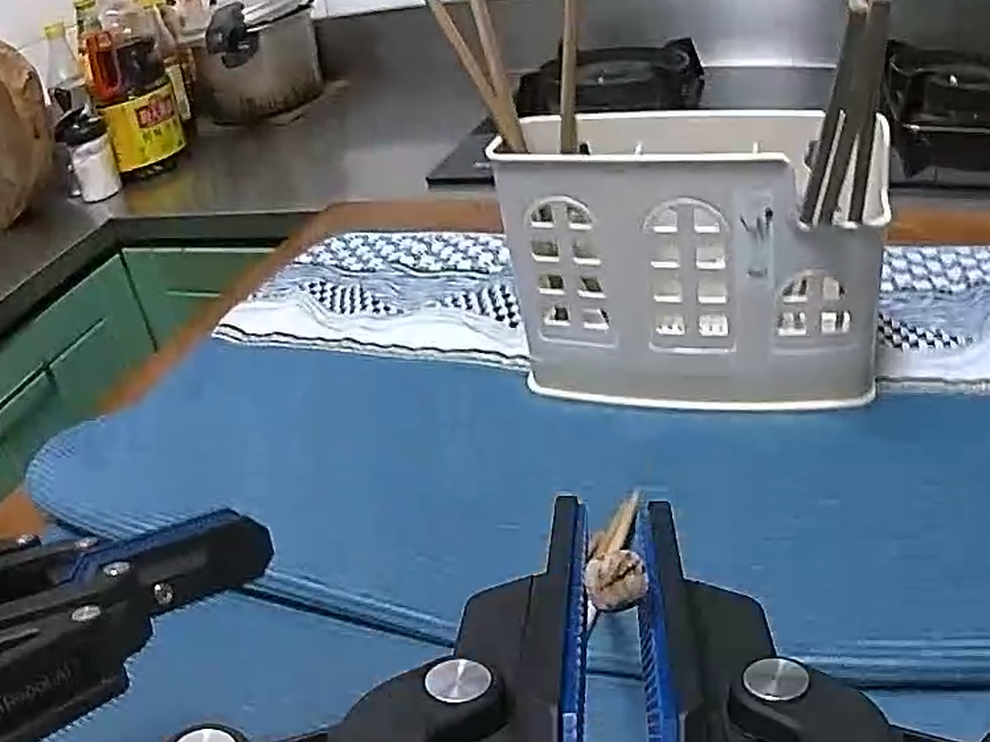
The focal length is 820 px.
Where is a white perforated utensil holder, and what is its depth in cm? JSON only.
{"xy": [673, 277], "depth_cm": 39.6}
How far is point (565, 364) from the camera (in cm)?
44.6
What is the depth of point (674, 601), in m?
0.096
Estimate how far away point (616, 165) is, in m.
0.369
